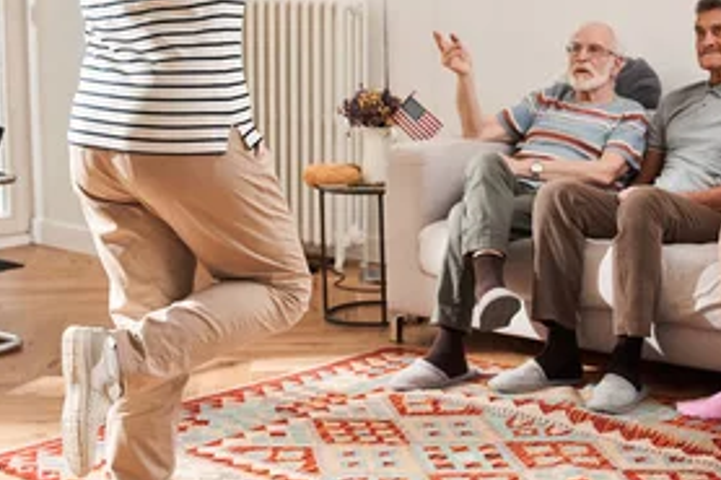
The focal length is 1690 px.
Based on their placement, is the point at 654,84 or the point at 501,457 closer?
the point at 501,457

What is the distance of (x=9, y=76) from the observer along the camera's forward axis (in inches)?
267

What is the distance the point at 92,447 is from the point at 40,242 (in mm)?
4022

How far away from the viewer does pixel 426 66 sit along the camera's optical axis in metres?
5.83

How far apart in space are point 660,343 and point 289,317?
1.52 m

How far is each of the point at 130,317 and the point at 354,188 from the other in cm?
212

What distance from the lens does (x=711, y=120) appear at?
4618mm

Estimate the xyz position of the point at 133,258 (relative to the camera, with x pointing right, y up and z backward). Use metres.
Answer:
(-0.41, -0.03, -3.11)

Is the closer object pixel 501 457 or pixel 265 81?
pixel 501 457

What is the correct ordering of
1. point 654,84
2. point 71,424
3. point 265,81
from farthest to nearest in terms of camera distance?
point 265,81 > point 654,84 > point 71,424

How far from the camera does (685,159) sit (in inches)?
182

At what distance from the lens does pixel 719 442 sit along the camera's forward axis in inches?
154

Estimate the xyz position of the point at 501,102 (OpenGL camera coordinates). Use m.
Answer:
(0.47, 0.46, -5.60)

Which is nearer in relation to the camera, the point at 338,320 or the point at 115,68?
the point at 115,68

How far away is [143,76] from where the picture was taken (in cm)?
292

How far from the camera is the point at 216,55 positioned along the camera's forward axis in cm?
292

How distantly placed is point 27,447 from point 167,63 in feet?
4.87

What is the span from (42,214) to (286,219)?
397 cm

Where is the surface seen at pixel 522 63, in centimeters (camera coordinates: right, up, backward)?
(53, 58, -553)

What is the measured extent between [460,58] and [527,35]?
0.68 metres

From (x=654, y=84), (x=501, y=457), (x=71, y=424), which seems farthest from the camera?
(x=654, y=84)

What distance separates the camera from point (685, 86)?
4.82m

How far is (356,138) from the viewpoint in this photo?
5.44 metres
